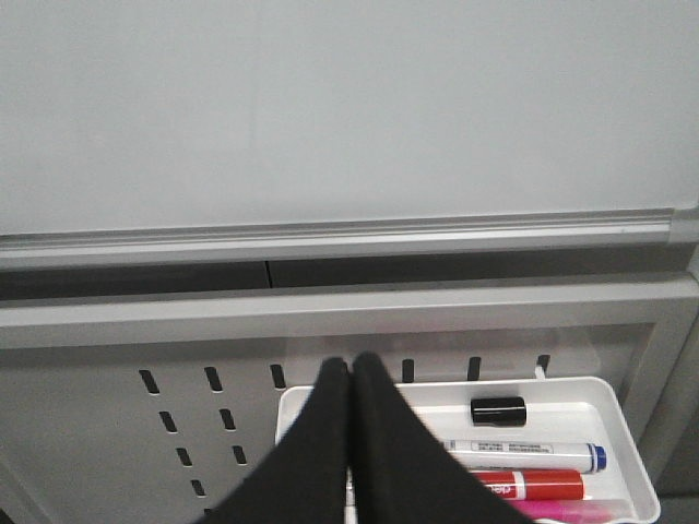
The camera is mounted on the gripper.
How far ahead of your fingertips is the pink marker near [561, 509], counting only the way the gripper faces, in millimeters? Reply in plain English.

Projected onto the approach axis, the distance from the fingertips to the pink marker near [561, 509] comes to 112 mm.

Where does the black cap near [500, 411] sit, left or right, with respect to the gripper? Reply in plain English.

Horizontally, the black cap near [500, 411] is offset from the gripper to the right.

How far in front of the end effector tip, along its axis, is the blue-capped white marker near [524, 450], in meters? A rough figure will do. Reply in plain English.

The approach depth from the fingertips to the blue-capped white marker near [524, 450] is about 0.14 m.

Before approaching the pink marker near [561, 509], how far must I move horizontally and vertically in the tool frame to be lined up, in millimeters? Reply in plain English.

Aligning the claw with the pink marker near [561, 509] in the gripper's own frame takes 108 mm to the right and 150 mm down.

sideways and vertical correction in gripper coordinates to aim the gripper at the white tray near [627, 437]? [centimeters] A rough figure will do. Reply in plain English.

The alignment correction needed for the white tray near [627, 437] in the gripper's frame is 15 cm to the right and 13 cm down.

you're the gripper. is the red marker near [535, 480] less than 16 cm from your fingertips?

No.

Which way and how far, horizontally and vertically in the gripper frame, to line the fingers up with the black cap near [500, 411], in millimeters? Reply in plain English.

The alignment correction needed for the black cap near [500, 411] in the end effector's frame is 89 mm to the right and 131 mm down.

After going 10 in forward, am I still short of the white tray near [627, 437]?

No.

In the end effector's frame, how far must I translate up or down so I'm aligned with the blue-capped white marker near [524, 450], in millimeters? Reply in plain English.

The TCP, moving up or down in the gripper frame to center on the blue-capped white marker near [524, 450], needs to go 137 mm down.

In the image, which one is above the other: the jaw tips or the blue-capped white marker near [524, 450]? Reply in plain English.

The jaw tips appear above the blue-capped white marker near [524, 450] in the image.

